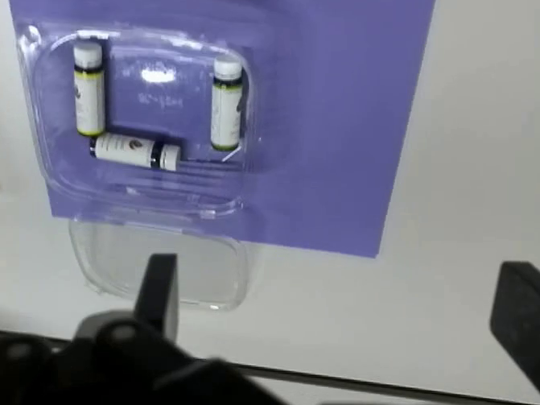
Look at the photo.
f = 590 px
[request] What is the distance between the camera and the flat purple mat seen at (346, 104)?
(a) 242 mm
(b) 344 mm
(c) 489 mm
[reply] (c)
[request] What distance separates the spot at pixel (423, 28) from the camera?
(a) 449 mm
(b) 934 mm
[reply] (a)
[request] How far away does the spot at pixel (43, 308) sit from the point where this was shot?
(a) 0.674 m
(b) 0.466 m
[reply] (a)
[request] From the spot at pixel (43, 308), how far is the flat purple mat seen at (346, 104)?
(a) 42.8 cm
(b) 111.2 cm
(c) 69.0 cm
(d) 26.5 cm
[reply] (a)
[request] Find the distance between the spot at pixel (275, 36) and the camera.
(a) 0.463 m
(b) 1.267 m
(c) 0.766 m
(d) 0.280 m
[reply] (a)
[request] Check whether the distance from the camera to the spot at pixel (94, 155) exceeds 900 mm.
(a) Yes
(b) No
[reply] (b)
